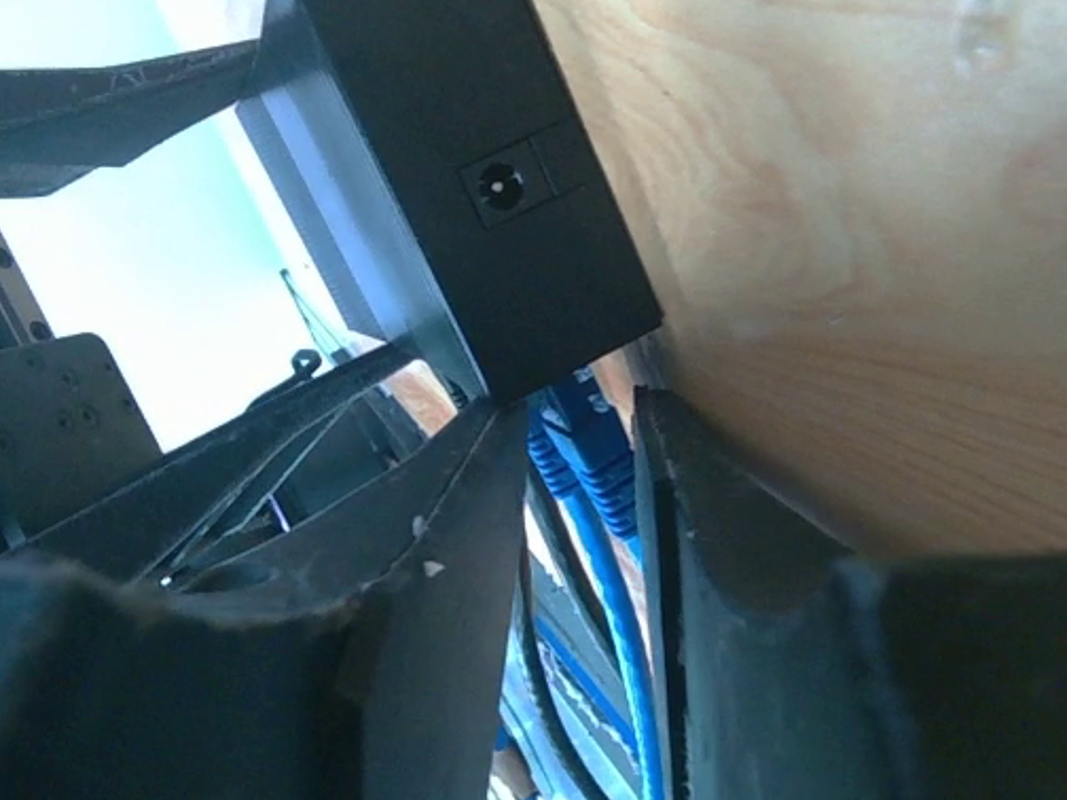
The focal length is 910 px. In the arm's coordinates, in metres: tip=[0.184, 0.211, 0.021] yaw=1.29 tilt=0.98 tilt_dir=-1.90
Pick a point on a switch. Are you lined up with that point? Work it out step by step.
Switch: at (454, 195)
Spot straight below the gripper: (585, 403)
Offset right in the image: about -0.012 m
Offset up in the image: about 0.042 m
Image right, in the arm's axes = (cos(yaw), sin(yaw)) = (cos(1.29), sin(1.29)) = (0.277, 0.961)
Image up, in the arm's axes = (-sin(yaw), cos(yaw)) = (-0.961, 0.277)
Move = offset right * image right + offset up * image up = -0.012 * (0.277, 0.961) + 0.042 * (-0.961, 0.277) = (-0.044, 0.000) m
Target = tip + move = (0.184, 0.211) + (-0.044, 0.000) = (0.140, 0.211) m
Length of the move = sqrt((-0.044)^2 + 0.000^2) = 0.044 m
Lined up (within 0.02 m)? 0.044 >= 0.02, so no
